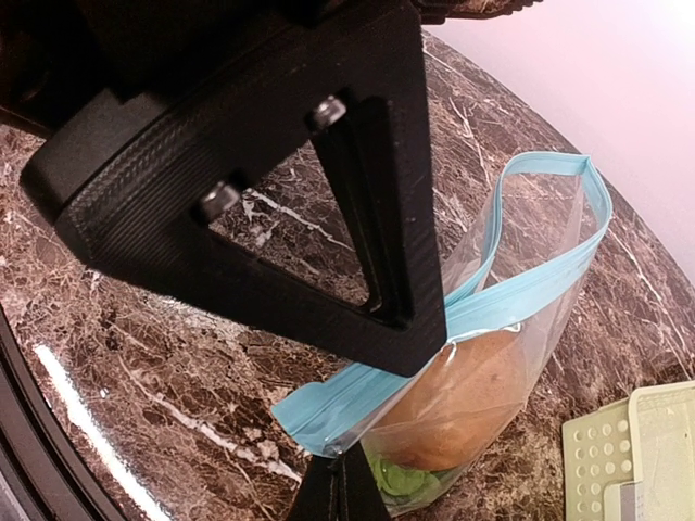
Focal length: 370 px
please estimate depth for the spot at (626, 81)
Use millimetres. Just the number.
404
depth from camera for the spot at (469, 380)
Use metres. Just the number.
0.132
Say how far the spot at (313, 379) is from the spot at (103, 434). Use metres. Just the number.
0.140
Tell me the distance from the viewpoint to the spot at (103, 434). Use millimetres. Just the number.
177
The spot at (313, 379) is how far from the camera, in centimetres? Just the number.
23.2
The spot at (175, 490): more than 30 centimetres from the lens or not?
no
